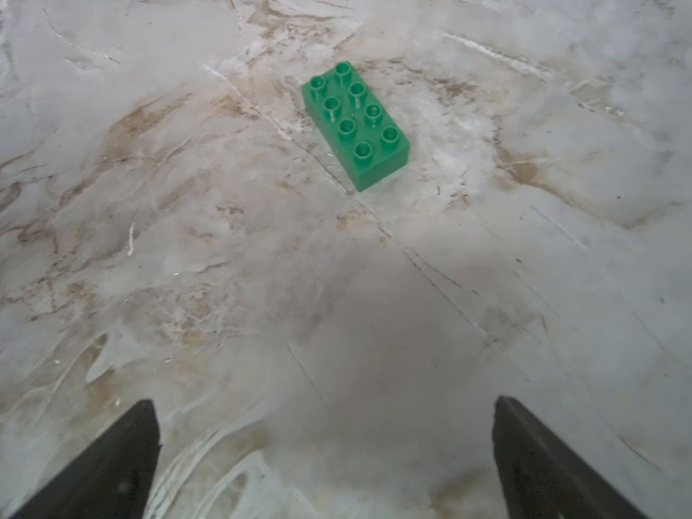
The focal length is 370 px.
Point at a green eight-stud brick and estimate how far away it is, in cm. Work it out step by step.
Location: (356, 126)
Endpoints: (324, 72), (388, 175)
Apparent size = sqrt((388 - 324)^2 + (175 - 72)^2) = 121 px
Actual size ≈ 6.7 cm
Depth = focal length * actual size / apparent size = 370 * 6.7 / 121 = 20.5 cm
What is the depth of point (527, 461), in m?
0.080
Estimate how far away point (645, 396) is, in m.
0.150
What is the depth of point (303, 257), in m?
0.188
